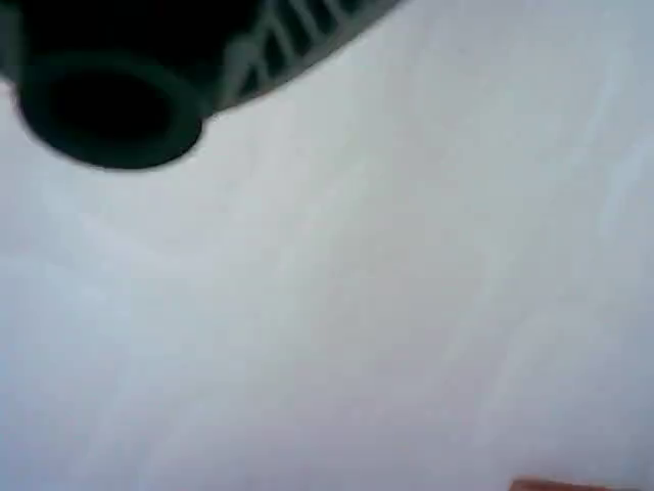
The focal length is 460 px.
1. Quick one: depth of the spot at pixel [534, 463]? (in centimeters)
28.6
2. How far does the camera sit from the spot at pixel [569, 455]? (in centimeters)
28.6
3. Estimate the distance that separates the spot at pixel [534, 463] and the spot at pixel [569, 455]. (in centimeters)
2.2
